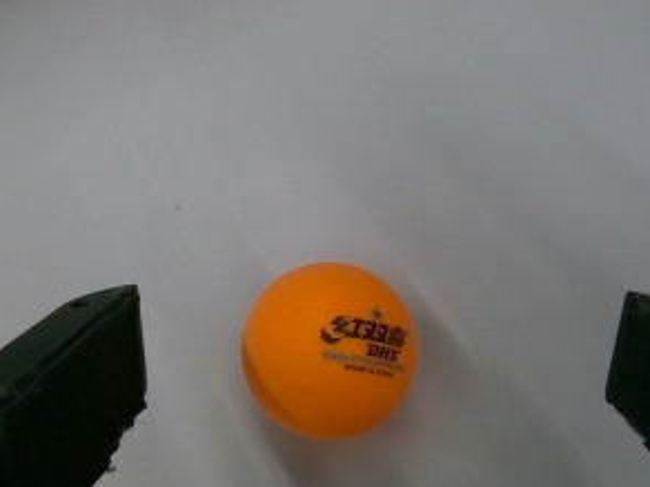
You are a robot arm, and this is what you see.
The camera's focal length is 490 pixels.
Any idea how wide the orange ball is? [millimeters] Just the number.

38

